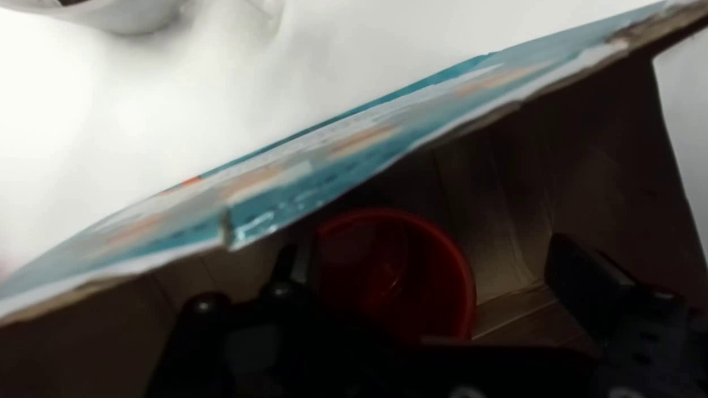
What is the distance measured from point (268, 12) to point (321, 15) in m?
0.031

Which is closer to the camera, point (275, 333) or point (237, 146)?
point (275, 333)

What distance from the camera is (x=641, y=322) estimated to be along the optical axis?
0.320ft

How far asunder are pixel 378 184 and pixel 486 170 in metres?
0.067

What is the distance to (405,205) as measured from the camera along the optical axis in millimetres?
262

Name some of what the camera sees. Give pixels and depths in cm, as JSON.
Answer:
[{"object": "red cup", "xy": [393, 272], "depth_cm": 26.9}]

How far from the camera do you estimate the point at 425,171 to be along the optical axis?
25.8 centimetres

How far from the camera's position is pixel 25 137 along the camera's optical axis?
0.793 feet

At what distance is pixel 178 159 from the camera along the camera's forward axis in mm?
255

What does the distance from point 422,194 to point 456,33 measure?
10.2cm

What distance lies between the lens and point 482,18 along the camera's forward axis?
0.257 meters

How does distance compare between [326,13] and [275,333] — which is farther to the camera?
[326,13]

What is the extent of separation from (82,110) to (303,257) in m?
0.190

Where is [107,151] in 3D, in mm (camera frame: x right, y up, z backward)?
(-147, 28, -249)

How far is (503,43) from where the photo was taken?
0.260 metres

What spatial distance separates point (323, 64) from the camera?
0.252 metres

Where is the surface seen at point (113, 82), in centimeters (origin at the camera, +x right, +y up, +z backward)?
(-13.9, 6.8, -24.1)
